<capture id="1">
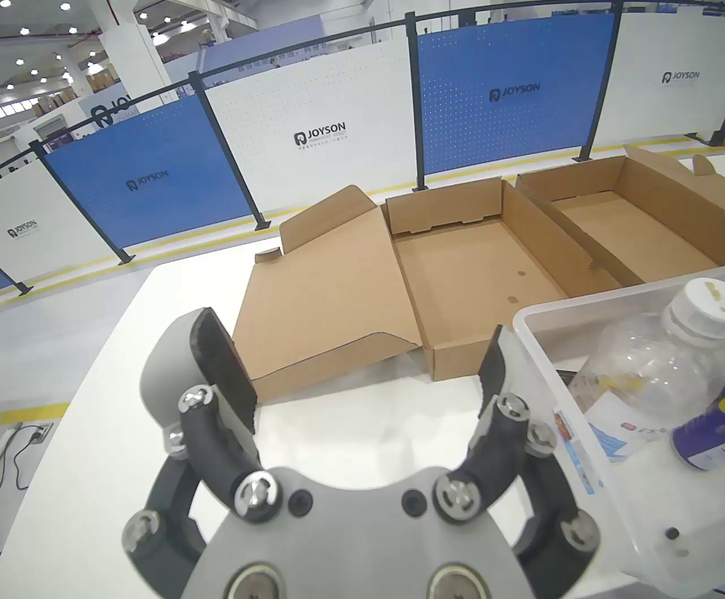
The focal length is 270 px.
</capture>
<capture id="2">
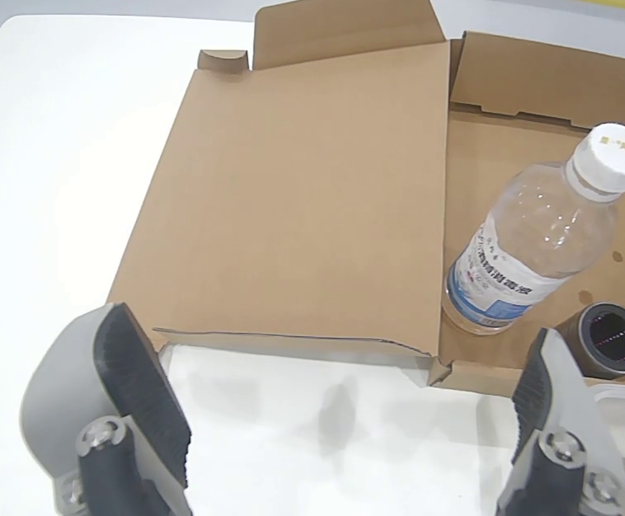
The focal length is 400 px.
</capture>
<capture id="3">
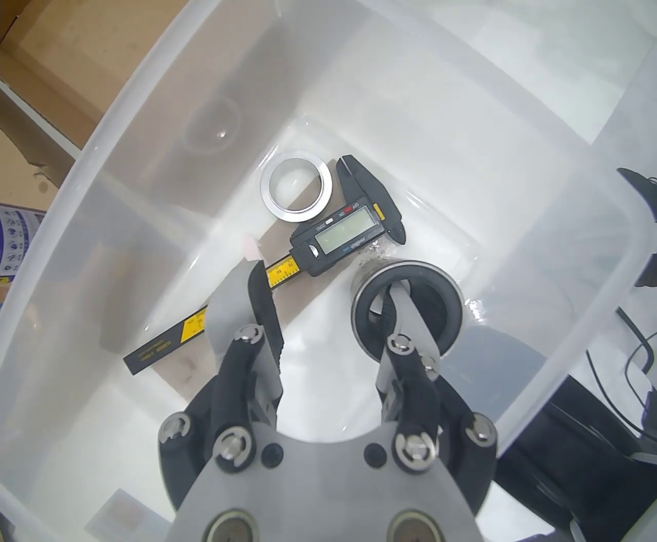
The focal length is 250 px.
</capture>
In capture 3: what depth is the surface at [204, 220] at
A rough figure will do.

17 cm

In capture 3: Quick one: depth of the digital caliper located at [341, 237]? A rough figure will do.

17 cm

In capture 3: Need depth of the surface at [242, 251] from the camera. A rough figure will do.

19 cm

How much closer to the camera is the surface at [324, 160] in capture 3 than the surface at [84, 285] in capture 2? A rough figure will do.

17 cm

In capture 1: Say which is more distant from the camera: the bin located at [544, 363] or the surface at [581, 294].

the surface at [581, 294]

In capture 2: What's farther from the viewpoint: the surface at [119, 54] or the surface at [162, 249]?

the surface at [119, 54]

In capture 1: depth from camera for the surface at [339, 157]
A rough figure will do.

220 cm

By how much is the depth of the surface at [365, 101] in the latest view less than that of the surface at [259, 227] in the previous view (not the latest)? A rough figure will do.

16 cm

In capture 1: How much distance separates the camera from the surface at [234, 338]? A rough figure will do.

40 cm

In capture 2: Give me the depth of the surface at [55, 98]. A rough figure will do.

46 cm

